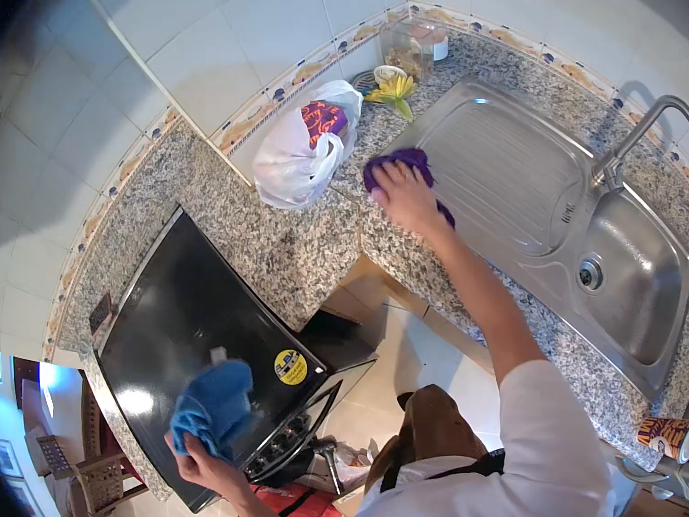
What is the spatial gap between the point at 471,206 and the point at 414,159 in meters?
0.142

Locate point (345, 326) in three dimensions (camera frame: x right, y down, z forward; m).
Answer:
(0.002, 0.293, 1.175)

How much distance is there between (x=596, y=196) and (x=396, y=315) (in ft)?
3.156

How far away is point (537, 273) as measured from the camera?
412 millimetres

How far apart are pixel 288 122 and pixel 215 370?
0.417m

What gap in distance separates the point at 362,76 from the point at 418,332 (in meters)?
1.016

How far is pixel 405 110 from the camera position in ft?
1.839

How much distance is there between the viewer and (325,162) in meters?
0.399

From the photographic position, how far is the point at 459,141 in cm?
53.7

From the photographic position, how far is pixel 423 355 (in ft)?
3.804

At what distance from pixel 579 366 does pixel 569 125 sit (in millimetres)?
576

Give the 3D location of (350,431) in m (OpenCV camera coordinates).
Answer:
(0.011, 0.810, 1.126)

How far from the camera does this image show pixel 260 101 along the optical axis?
1.529ft

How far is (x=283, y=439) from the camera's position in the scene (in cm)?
50.8

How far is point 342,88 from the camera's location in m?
0.433

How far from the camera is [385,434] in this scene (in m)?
1.118

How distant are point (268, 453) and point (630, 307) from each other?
95.8 centimetres

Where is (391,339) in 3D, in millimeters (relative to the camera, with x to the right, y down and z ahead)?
(210, 369, 1213)
